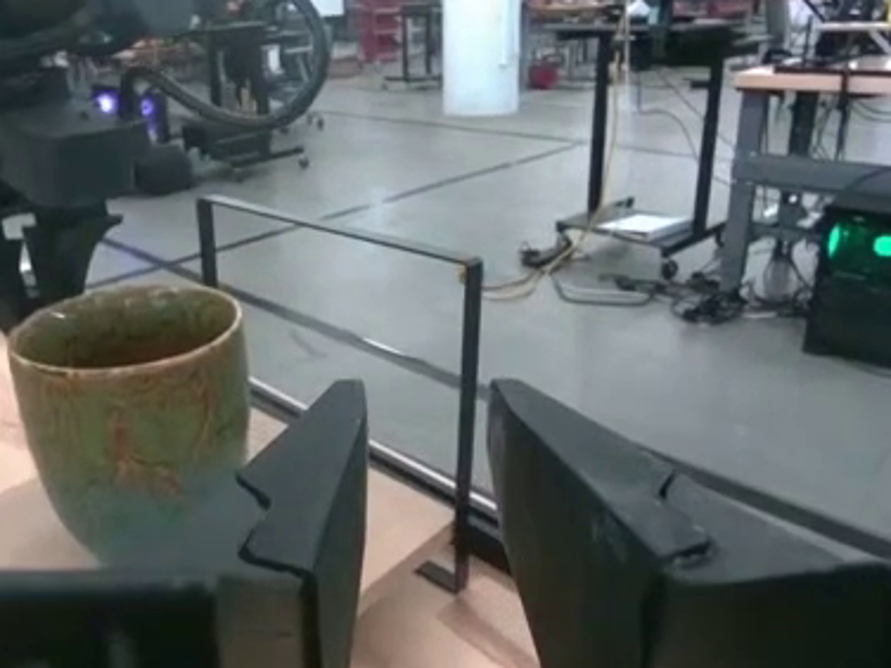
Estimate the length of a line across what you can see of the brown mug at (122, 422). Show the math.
Actual size ≈ 9.5 cm
Edge pixels: (29, 443), (246, 395)
Size in pixels = √((246 - 29)² + (443 - 395)²) = 222 px
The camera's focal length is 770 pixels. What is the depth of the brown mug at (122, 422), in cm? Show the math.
Depth = focal length · actual size / size in pixels = 770 · 9.5 / 222 = 33.0 cm
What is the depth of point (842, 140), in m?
2.715
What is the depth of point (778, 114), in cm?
280.1
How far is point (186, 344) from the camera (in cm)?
39.5
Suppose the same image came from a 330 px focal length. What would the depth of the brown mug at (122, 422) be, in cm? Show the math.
Depth = focal length · actual size / size in pixels = 330 · 9.5 / 222 = 14.1 cm
